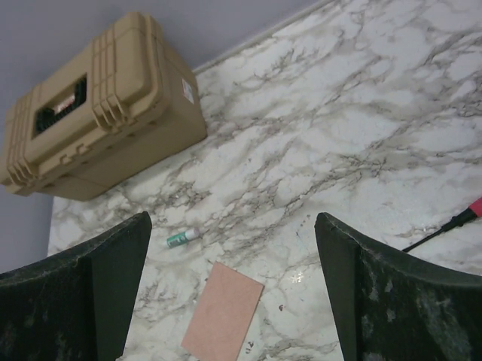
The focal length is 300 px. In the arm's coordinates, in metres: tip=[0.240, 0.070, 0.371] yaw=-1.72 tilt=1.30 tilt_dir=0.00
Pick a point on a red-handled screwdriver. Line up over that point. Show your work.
Red-handled screwdriver: at (471, 216)
Where the gripper would land: (351, 275)
Offset right in the picture ~ 0.164 m
Offset up in the picture ~ 0.065 m
Picture right, in the arm's axes = (cos(yaw), sin(yaw)) = (cos(-1.72), sin(-1.72)) = (-0.149, -0.989)
Picture up, in the arm's axes = (-sin(yaw), cos(yaw)) = (0.989, -0.149)
Move = offset right * picture right + offset up * picture up = 0.164 * (-0.149, -0.989) + 0.065 * (0.989, -0.149) = (0.040, -0.172) m
New position = tip + move = (0.240, 0.070) + (0.040, -0.172) = (0.280, -0.102) m
Length of the move = sqrt(0.040**2 + (-0.172)**2) = 0.177 m
Lined up before the move (within 0.02 m)? 0.177 >= 0.02, so no
